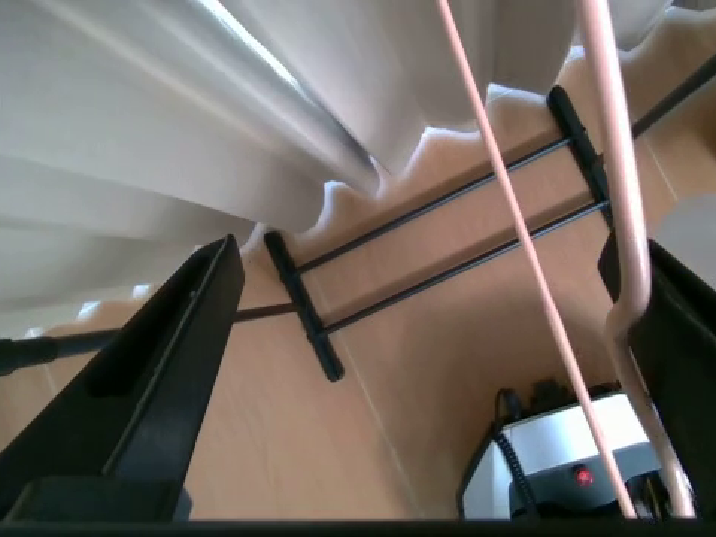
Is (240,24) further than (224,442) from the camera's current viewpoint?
No

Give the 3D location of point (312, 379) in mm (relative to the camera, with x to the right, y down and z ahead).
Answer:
(-112, 276, 1200)

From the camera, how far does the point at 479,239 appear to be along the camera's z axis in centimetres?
109.8

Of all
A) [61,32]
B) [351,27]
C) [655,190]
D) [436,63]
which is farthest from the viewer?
[655,190]

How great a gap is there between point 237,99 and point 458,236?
2.137ft

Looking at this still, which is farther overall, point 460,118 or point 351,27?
point 460,118

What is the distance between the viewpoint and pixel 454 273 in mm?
1106

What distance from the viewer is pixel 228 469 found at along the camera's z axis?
1.248 metres

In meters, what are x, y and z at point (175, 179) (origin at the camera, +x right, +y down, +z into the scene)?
(-0.247, -0.121, 0.668)

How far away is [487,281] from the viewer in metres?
1.099

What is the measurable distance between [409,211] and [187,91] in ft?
2.125

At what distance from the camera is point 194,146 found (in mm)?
661

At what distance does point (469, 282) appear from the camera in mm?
1109

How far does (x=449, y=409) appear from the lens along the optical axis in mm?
1115

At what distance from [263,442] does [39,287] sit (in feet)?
2.069

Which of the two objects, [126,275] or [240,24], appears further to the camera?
[126,275]

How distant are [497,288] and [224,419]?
762 millimetres

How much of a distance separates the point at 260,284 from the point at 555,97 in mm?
816

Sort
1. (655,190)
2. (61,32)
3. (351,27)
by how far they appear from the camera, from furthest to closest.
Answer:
(655,190)
(351,27)
(61,32)

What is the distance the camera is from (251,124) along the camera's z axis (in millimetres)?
715

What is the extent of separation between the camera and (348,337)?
3.866 ft

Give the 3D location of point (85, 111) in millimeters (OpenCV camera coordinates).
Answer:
(-270, -156, 491)

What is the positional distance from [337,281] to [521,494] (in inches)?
24.18
